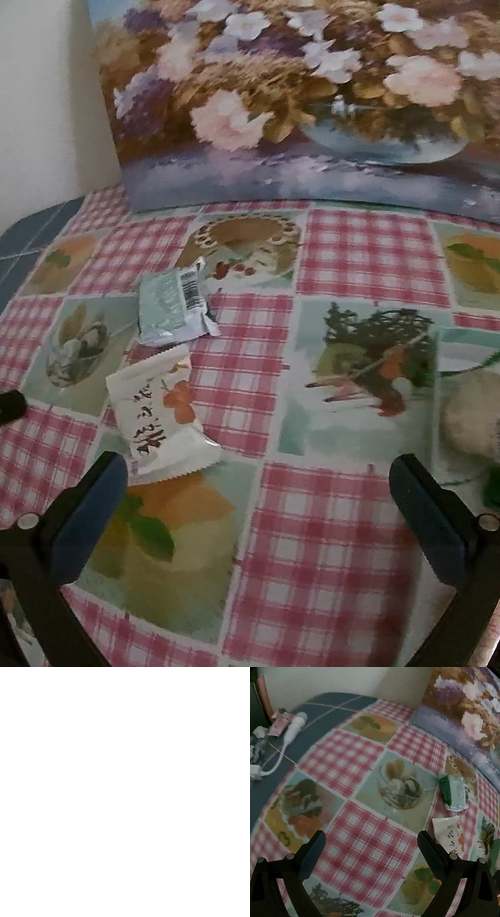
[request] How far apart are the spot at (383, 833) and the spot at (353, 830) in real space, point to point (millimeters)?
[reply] Approximately 42 millimetres
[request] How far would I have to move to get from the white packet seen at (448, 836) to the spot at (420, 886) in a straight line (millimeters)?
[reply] Approximately 86 millimetres
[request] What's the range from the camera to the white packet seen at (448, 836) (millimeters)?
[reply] Approximately 143 millimetres
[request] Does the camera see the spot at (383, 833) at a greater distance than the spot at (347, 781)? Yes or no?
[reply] No
